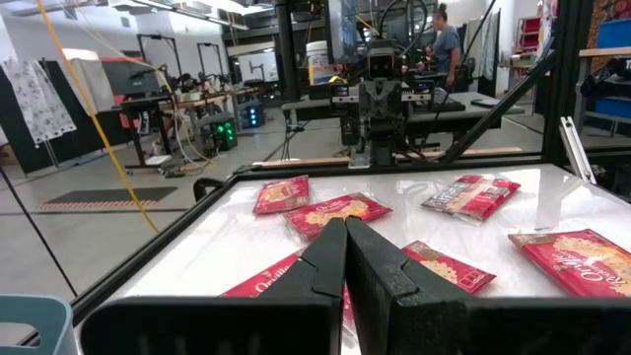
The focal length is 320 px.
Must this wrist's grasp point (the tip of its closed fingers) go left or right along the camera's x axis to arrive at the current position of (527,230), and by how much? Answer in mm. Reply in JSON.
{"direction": "right", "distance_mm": 282}

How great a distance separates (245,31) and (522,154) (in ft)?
16.60

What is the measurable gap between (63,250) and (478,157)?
3047 mm

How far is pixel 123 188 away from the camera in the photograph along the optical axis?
3.96m

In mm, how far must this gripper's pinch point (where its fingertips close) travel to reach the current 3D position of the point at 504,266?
345

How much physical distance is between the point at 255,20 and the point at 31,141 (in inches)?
163.16

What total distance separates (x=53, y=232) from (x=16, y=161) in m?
3.31

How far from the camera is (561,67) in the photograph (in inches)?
24.63

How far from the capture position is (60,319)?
197 mm

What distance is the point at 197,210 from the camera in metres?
0.62

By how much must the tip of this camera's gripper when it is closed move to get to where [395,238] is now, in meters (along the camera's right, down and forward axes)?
(0.103, 0.064, 0.354)

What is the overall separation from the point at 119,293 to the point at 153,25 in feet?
18.02

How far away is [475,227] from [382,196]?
0.19 metres

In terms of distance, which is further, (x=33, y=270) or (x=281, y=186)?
(x=33, y=270)

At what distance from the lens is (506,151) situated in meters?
0.77

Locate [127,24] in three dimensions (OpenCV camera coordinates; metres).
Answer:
(-2.792, -2.299, 4.635)

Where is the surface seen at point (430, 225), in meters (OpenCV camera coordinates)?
(0.171, 0.068, 0.487)

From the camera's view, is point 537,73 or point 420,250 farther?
point 537,73

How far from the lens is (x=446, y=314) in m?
0.04

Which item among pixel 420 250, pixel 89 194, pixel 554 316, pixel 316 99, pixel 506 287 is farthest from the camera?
pixel 89 194

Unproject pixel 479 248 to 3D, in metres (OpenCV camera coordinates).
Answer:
(0.210, 0.088, 0.413)

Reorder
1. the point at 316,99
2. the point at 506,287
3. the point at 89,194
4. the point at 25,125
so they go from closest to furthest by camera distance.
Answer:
the point at 506,287
the point at 316,99
the point at 89,194
the point at 25,125

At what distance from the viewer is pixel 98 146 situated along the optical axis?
594.6cm

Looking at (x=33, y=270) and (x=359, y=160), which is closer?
(x=359, y=160)

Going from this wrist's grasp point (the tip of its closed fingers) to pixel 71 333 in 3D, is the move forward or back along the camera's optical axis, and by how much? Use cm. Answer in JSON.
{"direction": "forward", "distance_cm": 7.4}

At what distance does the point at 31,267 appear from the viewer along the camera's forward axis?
234.1 cm

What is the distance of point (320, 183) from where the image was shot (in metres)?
0.72
